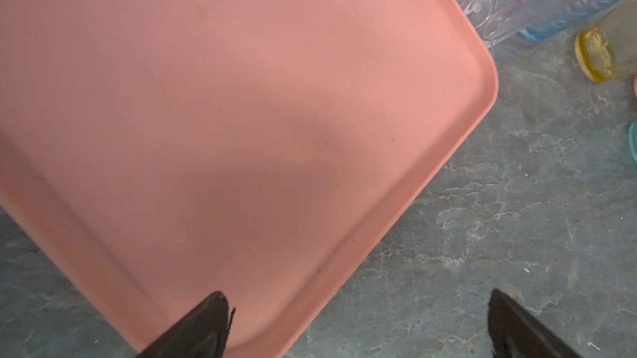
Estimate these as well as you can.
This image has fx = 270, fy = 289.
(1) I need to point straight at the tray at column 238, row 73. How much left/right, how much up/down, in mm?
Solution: left 68 millimetres, then up 56 millimetres
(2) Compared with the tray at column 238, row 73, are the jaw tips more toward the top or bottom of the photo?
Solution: bottom
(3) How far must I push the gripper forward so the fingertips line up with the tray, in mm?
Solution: about 96 millimetres
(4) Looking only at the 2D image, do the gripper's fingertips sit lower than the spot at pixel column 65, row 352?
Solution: no
